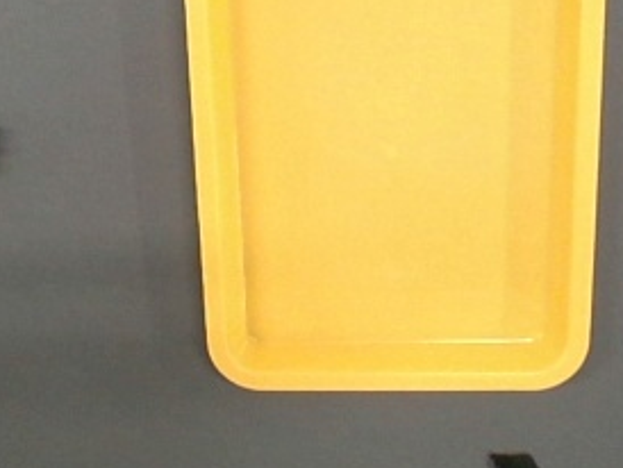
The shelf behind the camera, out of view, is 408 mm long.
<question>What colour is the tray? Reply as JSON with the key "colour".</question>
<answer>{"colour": "yellow"}</answer>
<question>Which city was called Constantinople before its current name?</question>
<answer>Istanbul was formerly called Constantinople.</answer>
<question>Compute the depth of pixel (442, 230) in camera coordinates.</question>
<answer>62.6 cm</answer>
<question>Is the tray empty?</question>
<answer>Yes, nothing can be seen in the visible part of the tray.</answer>
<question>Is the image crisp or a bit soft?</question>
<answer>The image is a bit soft, with little fine detail.</answer>
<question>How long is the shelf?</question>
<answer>408 mm</answer>
